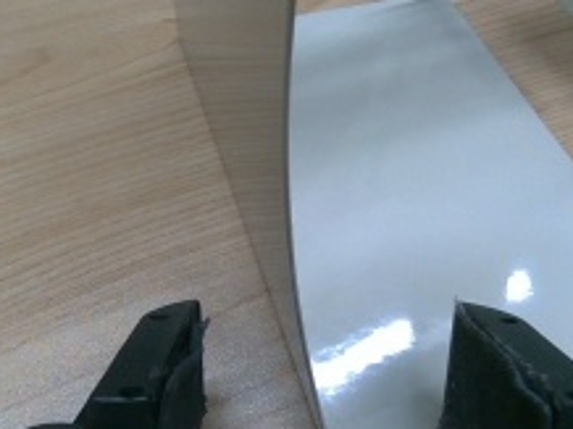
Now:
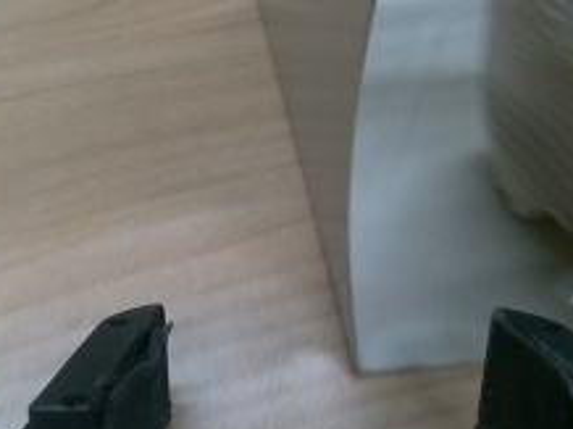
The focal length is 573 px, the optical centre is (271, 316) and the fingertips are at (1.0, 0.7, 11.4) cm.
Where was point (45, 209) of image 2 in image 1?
out of view
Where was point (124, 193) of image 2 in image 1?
[66, 284]
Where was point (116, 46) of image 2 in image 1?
[49, 114]
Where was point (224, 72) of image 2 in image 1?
[163, 131]
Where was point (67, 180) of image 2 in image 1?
[3, 275]
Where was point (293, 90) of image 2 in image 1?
[230, 146]
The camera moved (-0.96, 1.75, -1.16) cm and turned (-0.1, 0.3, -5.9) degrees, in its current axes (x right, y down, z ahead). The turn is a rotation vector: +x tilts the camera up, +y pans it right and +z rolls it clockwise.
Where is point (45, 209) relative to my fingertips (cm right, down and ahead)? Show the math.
In image 1: out of view, so can't triangulate
Estimated depth ≈ 13.1 cm
Right of the camera = (x - centre x) × depth / focal length = (45 - 271) × 13.1 / 573 = -5.2 cm
Down from the camera = (y - centre y) × depth / focal length = (209 - 316) × 13.1 / 573 = -2.4 cm
From the fingertips = (right, down, depth) - fingertips = (-5.2, -2.4, 13.1) - (1.0, 0.7, 11.4) = (-6.2, -3.1, 1.7) cm
Would the fingertips close on that exact spot? no
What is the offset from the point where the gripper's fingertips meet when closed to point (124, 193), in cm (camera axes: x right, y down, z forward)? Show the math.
In image 1: (66, 284)
Lens distortion: small
Corrected for the turn = (66, 284) rotated by (0.1, -0.3, 5.9) degrees = (67, 262)
Shift in y = 262 - 193 = 69 px
Pixels from centre = 262 - 316 = -54 px
Depth = (focal length × move down - pixels from centre × move ahead) / shift = (573 × 1.75 - (-54) × (-1.16)) / 69 = (1002.75 - 62.64) / 69 = 940.11 / 69 = 13.6 cm
Right of the camera = (x - centre x) × depth / focal length = (124 - 271) × 13.6 / 573 = -3.5 cm
Down from the camera = (y - centre y) × depth / focal length = (193 - 316) × 13.6 / 573 = -2.9 cm
From the fingertips = (right, down, depth) - fingertips = (-3.5, -2.9, 13.6) - (1.0, 0.7, 11.4) = (-4.5, -3.6, 2.2) cm
Would the fingertips close on that exact spot? no
